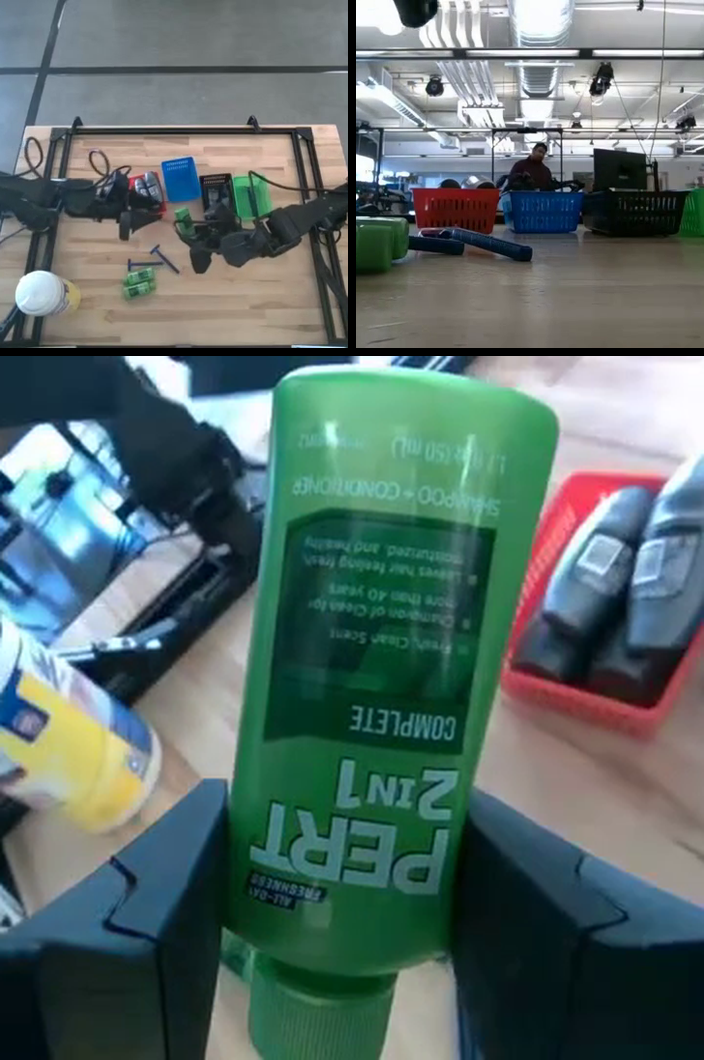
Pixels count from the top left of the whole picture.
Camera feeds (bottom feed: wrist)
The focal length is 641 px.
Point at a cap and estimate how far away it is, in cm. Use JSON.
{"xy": [314, 1011], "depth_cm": 8.7}
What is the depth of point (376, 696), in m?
0.078
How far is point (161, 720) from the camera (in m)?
0.574
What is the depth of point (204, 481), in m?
0.532
